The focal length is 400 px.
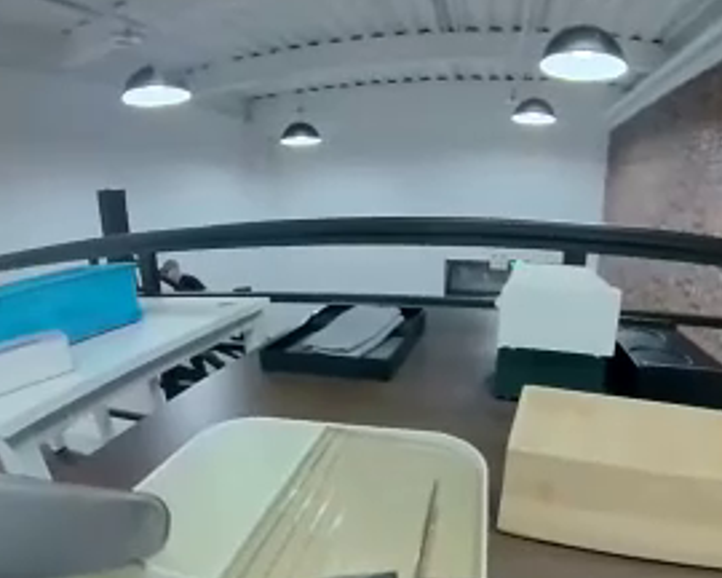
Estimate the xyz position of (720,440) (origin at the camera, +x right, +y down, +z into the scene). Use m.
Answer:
(0.319, 0.119, 0.259)

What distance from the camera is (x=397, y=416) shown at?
0.485m

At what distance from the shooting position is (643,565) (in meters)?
0.216

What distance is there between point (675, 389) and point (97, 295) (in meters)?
1.170

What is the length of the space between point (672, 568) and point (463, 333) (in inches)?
24.33

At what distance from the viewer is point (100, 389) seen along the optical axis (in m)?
0.709

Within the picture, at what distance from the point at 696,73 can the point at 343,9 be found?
11.389ft

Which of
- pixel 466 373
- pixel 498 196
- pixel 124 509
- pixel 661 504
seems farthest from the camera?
pixel 498 196

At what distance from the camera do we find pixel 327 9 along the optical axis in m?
4.056

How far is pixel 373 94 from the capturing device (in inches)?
239.99

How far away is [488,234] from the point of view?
108.2cm

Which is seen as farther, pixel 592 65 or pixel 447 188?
pixel 447 188

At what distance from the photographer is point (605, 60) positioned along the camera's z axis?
2.121 metres

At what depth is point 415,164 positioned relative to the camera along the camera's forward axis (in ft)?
20.014

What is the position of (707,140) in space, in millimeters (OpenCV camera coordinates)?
(2934, -1466, 2820)

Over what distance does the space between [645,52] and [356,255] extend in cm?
473.4

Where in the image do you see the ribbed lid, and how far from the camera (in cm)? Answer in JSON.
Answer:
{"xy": [311, 504], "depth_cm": 15.8}

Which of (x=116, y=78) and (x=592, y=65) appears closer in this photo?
(x=592, y=65)
